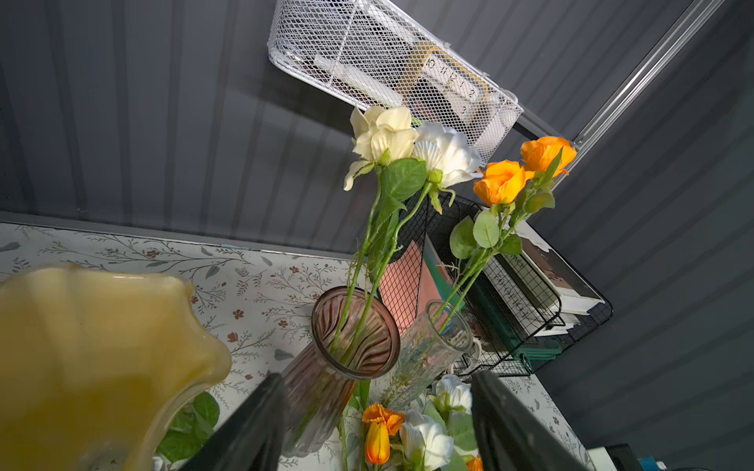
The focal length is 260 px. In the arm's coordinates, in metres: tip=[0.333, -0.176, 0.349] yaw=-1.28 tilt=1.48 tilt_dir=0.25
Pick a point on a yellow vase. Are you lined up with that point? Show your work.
Yellow vase: at (93, 346)
Spot straight below the gripper: below the picture
Offset right in the picture ≈ -0.161 m
Offset up in the picture ≈ 0.070 m
Picture right, in the arm's axes = (cos(yaw), sin(yaw)) = (cos(-1.28), sin(-1.28)) = (0.287, -0.958)
Picture up, in the arm's axes = (-sin(yaw), cos(yaw)) = (0.958, 0.287)
Move = offset right · picture right + offset up · picture up = -0.161 · (0.287, -0.958) + 0.070 · (0.958, 0.287) = (0.021, 0.174) m
Goal = tip + move = (0.333, -0.176) + (0.021, 0.174) = (0.354, -0.002) m
Distance to move = √(0.021² + 0.174²) = 0.175 m
Lined up (within 0.02 m)? 0.175 ≥ 0.02, so no
